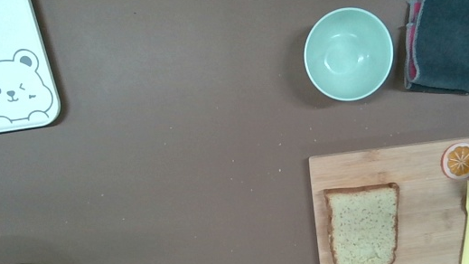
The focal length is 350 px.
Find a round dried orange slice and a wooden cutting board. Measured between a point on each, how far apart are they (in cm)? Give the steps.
Round dried orange slice: pixel (460, 158), depth ≈ 53.5 cm
Wooden cutting board: pixel (432, 212), depth ≈ 55.9 cm
Offset in the image plane ≈ 9.3 cm
Depth offset = 55.9 - 53.5 = 2.4 cm
Straight-line distance = √(offset in the image plane² + depth offset²) = √(9.3² + 2.4²) = 9.6 cm
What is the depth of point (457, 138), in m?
0.539
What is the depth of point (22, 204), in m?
0.552
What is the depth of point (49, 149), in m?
0.535
